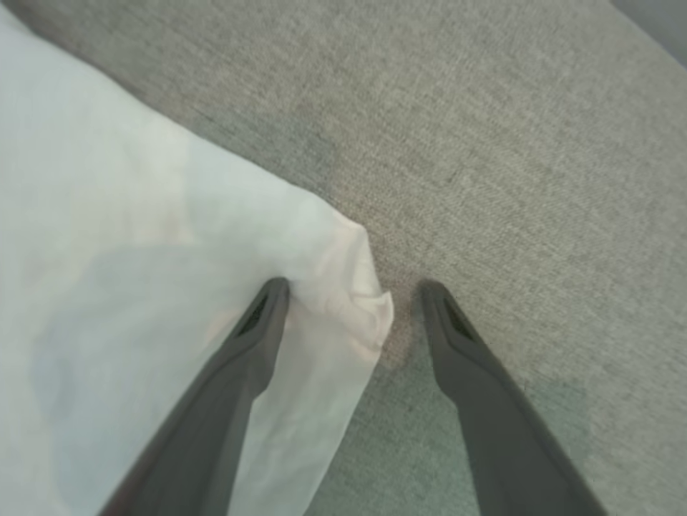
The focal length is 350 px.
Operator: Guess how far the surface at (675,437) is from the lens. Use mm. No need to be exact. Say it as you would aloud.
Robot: One hundred six millimetres.
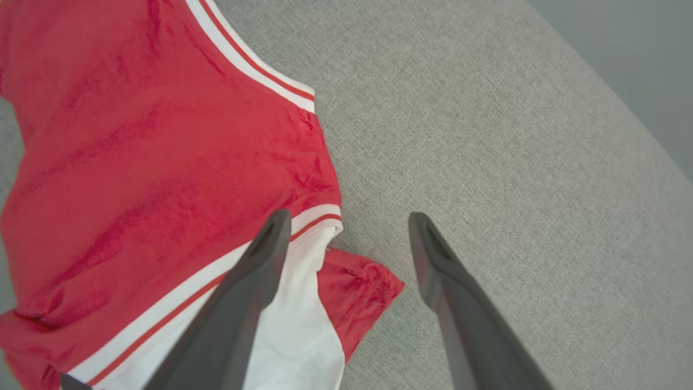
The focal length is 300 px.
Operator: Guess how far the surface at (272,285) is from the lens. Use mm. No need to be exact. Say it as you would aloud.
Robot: Eighty-six millimetres.
